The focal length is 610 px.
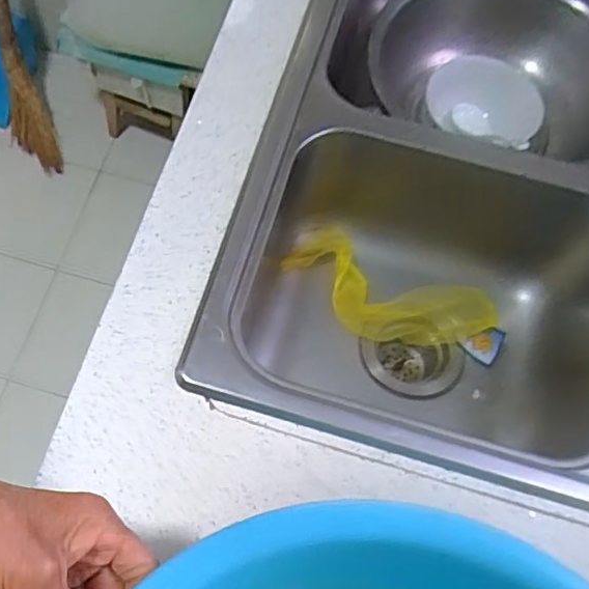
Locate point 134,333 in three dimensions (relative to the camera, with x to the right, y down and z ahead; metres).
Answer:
(-0.130, 0.032, 0.481)

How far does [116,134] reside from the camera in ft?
5.28

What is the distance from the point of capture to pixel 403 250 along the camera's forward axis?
713mm

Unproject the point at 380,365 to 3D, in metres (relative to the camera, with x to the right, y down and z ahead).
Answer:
(0.092, 0.085, 0.702)

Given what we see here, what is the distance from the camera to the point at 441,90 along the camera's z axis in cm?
84.5

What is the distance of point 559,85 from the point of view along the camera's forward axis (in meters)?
0.84

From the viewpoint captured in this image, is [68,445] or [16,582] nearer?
[16,582]

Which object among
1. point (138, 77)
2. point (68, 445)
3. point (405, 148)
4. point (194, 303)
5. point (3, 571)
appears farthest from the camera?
point (138, 77)

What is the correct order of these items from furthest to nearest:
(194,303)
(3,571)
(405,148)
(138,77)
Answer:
(138,77) → (405,148) → (194,303) → (3,571)

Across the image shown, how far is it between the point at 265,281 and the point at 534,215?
10.50 inches

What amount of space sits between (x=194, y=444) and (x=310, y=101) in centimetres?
34.5

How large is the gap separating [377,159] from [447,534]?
409 mm

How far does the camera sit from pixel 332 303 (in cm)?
68.2

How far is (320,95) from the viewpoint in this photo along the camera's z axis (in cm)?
62.9

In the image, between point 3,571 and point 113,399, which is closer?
point 3,571

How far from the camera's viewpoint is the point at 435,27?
86.3 centimetres

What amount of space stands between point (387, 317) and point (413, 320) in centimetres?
2.6

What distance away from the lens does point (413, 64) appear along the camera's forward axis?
87.2 centimetres

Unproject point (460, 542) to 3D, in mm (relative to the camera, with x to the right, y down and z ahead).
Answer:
(90, 136, 327)

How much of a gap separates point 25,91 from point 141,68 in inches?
12.94

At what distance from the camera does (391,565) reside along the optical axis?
33.6cm

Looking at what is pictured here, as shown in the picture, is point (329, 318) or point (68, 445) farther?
point (329, 318)

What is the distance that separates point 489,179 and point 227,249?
0.906ft
